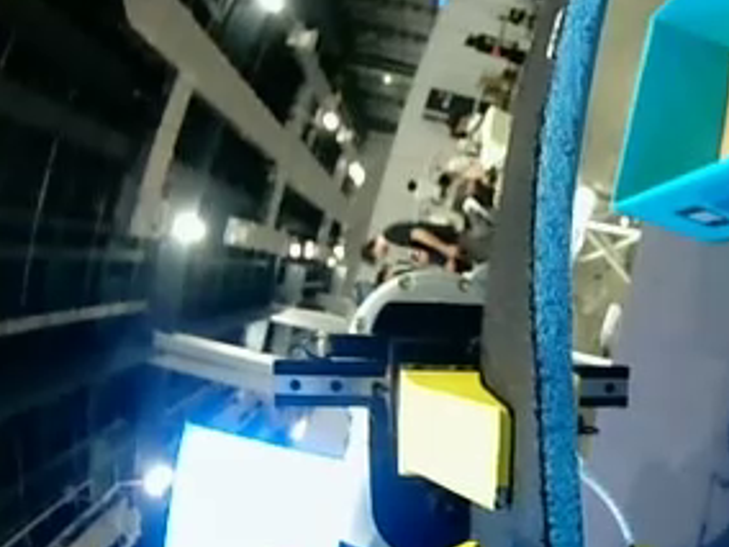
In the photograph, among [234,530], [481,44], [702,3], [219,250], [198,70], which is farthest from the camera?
[219,250]

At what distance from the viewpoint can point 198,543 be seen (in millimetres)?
1706

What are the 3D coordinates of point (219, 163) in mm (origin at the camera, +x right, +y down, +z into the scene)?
(-2086, -1523, 7266)

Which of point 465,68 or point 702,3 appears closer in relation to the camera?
point 702,3

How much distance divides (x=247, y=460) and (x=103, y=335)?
5029 mm

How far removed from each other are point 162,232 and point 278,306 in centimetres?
204.3

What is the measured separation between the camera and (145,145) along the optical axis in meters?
6.08

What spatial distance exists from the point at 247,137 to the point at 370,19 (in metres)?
2.65

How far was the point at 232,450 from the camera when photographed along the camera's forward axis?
1.83m

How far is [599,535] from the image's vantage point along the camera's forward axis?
67.6cm

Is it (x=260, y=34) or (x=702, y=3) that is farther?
(x=260, y=34)

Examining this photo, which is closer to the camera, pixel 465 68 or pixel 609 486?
pixel 609 486

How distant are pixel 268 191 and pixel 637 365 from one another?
763.8cm

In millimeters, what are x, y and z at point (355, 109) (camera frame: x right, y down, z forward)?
(-260, -2503, 8134)

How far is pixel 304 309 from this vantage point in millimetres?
7704

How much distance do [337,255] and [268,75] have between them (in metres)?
2.86

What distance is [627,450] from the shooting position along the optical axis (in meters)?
0.67

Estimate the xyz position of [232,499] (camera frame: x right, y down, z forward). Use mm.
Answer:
(-513, 751, 1767)

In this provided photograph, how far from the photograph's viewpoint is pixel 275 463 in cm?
183.4

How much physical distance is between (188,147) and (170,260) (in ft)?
4.68

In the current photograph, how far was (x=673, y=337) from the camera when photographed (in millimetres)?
617

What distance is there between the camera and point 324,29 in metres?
8.15

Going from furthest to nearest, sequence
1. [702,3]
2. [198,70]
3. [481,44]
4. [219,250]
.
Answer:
[219,250], [481,44], [198,70], [702,3]
